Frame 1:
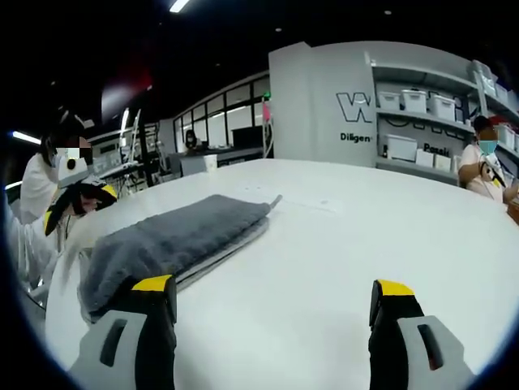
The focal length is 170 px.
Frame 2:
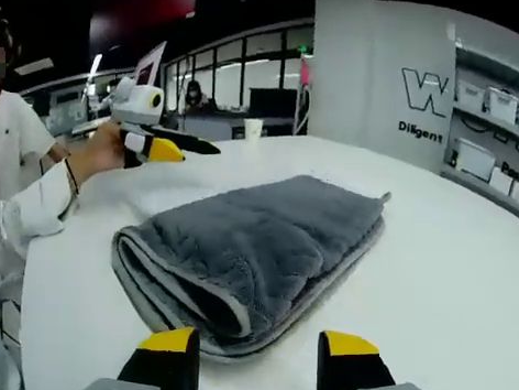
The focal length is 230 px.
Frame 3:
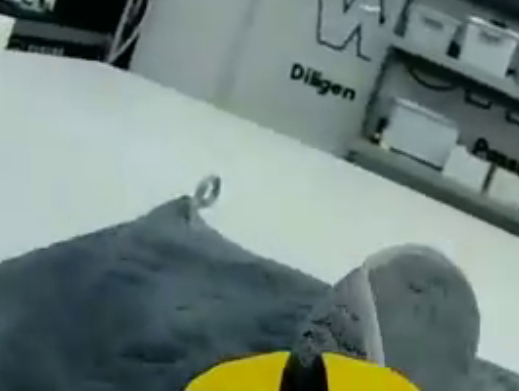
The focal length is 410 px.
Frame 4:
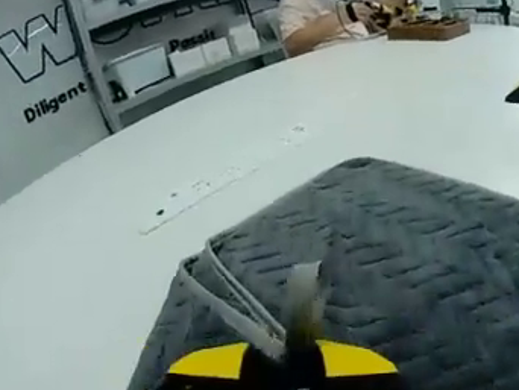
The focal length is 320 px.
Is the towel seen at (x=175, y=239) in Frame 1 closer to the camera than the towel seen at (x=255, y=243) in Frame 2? No
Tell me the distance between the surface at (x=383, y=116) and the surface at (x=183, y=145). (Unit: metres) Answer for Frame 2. 2.580 m
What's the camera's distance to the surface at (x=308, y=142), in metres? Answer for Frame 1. 2.496 m
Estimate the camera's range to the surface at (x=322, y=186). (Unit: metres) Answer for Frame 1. 0.480 m
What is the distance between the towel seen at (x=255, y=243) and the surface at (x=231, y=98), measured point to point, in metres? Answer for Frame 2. 5.060 m
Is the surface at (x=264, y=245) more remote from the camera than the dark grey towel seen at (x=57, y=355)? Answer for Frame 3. Yes
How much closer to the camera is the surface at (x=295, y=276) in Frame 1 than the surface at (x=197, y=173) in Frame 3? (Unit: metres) 0.328 m
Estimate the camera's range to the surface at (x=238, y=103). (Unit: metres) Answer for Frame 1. 3.839 m
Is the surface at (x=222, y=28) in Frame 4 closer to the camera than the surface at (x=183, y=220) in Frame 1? No
